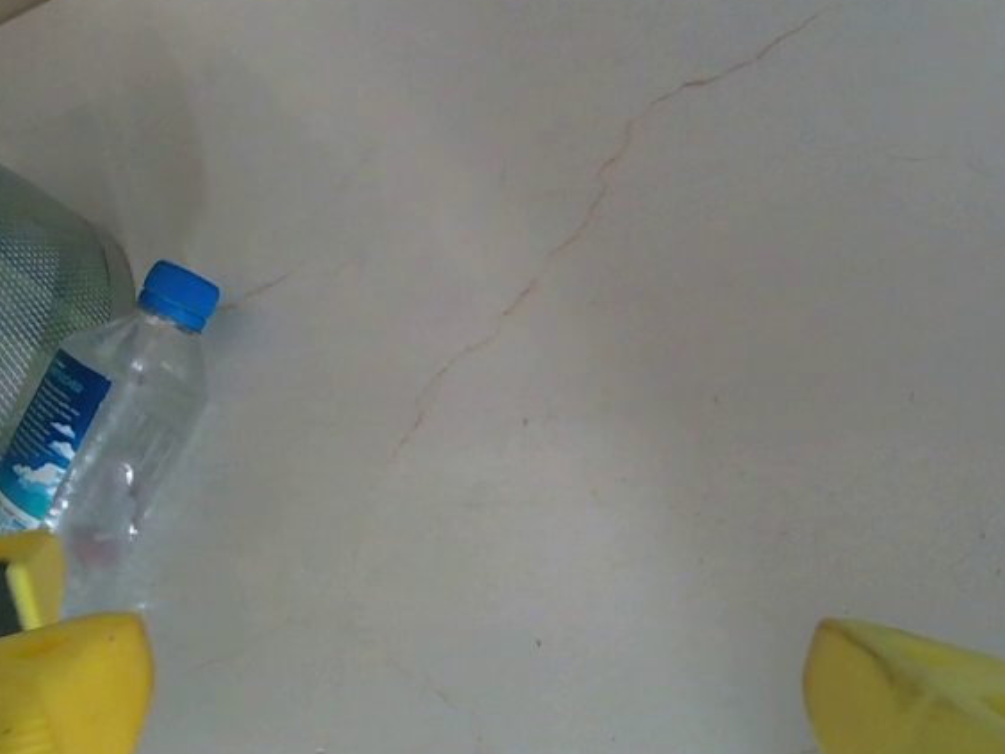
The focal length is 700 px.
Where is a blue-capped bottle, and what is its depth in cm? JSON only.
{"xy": [113, 410], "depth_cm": 28.7}
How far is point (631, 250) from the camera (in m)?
0.248
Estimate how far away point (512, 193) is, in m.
0.279
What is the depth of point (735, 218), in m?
0.234
